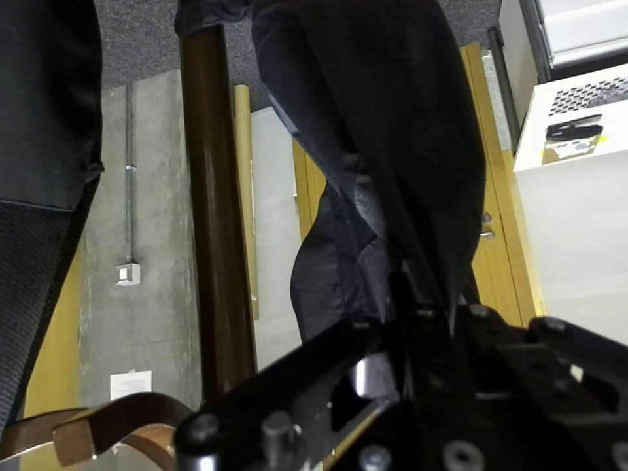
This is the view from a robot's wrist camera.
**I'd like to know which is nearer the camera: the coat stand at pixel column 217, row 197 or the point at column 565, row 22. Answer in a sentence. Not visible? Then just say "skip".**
In the depth comparison of the coat stand at pixel column 217, row 197 and the point at column 565, row 22, the closer one is the coat stand at pixel column 217, row 197.

